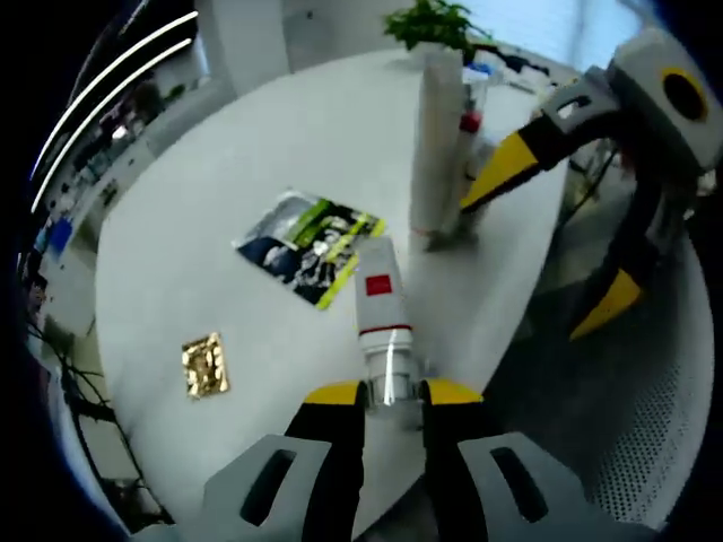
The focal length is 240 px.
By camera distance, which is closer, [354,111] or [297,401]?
[297,401]

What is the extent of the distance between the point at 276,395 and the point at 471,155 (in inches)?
10.27

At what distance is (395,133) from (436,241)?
0.789 feet

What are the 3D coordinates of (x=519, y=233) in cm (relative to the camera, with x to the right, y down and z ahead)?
(16.0, -5.4, 25.0)

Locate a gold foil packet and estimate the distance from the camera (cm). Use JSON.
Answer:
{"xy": [205, 365], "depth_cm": 18.8}

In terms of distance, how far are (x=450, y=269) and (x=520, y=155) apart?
15.1 cm

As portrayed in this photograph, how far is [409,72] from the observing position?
1.999 feet

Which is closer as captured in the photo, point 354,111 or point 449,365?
point 449,365

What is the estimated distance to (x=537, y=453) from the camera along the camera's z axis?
0.045m

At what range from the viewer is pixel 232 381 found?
18.3 centimetres

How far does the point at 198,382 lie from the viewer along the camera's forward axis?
17.9 centimetres

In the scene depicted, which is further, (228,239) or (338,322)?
(228,239)

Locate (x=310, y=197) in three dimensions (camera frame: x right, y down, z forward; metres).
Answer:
(-0.095, -0.104, 0.285)

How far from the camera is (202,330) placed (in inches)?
8.13

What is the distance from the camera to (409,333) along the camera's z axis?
0.124 meters

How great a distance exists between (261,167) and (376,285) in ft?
1.108

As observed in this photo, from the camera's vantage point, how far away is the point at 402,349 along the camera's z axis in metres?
0.119

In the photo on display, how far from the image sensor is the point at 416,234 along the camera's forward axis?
0.715 ft

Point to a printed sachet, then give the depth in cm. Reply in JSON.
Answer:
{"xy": [311, 243], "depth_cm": 24.9}

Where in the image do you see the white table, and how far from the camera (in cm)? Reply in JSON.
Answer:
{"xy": [203, 203], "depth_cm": 30.7}

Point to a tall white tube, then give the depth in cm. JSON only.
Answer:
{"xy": [435, 147], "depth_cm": 13.1}
